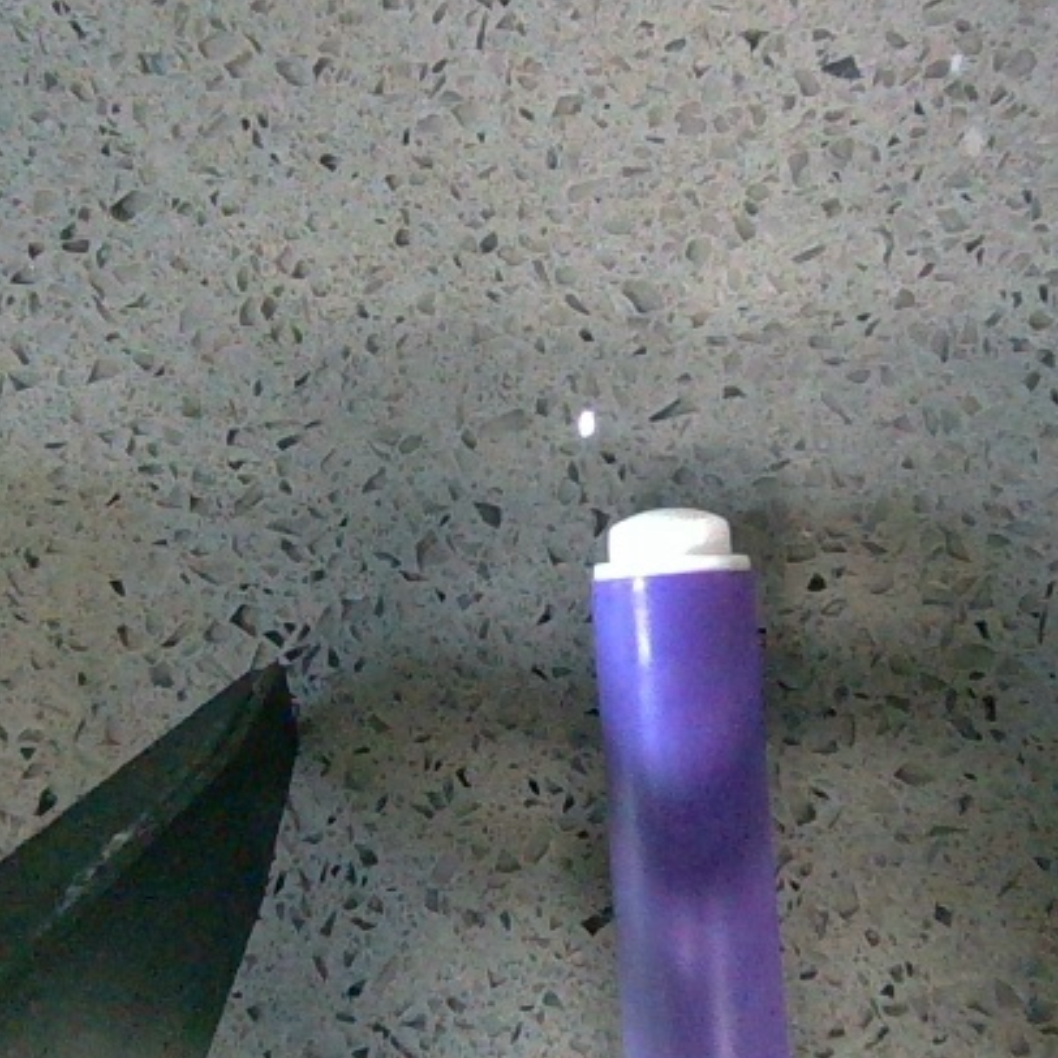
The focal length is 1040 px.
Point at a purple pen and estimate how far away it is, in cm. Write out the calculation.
Position in the image: (681, 660)
Edges: (610, 814), (768, 803)
Apparent size = √((768 − 610)² + (814 − 803)²) = 158 px
Real size ≈ 1.5 cm
Depth = focal length × real size ÷ apparent size = 1040 × 1.5 ÷ 158 = 9.9 cm
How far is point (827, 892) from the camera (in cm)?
10.3
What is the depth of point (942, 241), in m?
0.112
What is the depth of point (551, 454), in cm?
11.0
